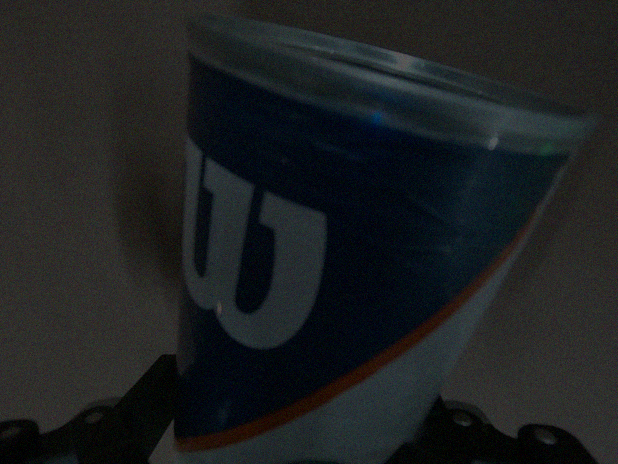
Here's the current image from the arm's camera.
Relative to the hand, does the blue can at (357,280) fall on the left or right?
right
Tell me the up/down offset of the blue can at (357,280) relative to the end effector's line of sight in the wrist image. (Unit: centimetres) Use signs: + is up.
5.3
